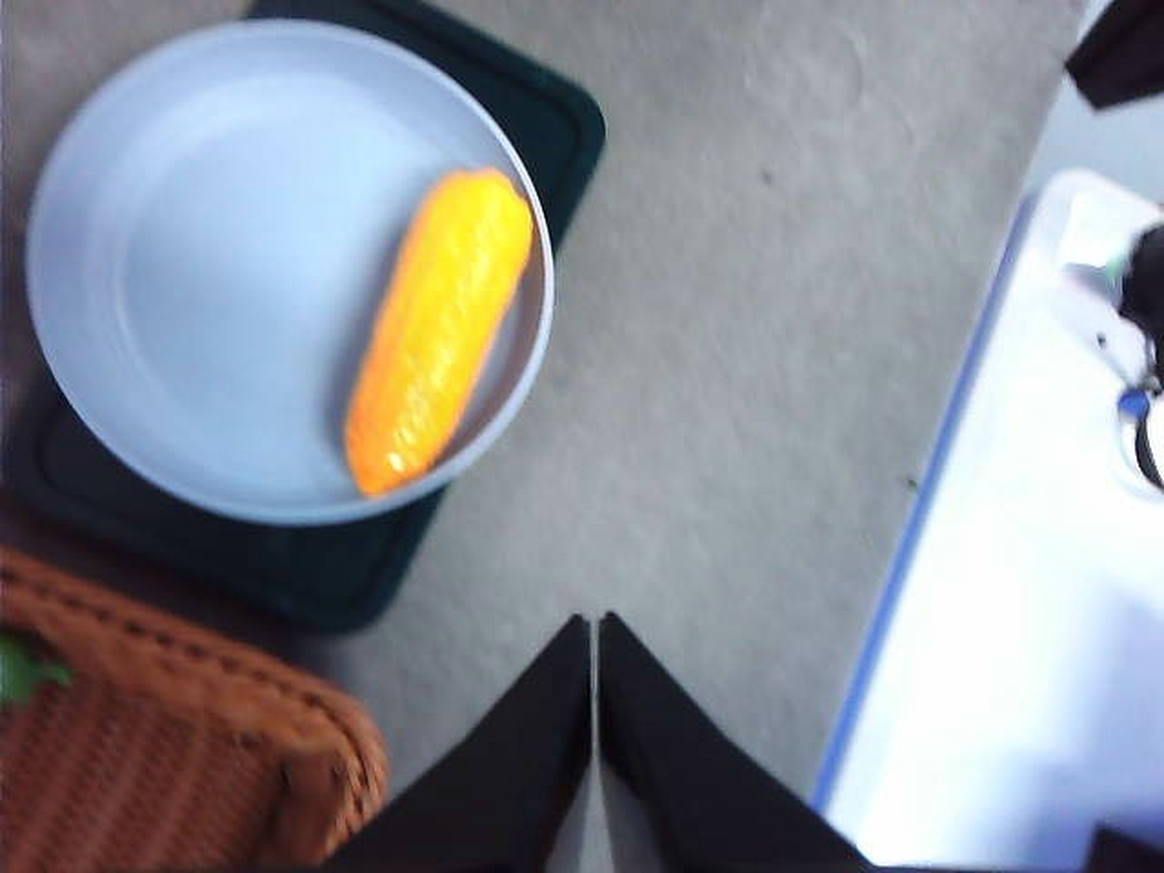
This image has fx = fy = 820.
**Question:** Please, the length of the corn? Use a full sentence.
**Answer:** Physically, the corn is about 0.146 m in length.

**Question:** need width of the corn
Use a full sentence.
**Answer:** Measured across, the corn comes to 0.049 m.

**Question:** Range to the corn? Use a full sentence.
**Answer:** The distance from the camera to the corn is 0.335 m.

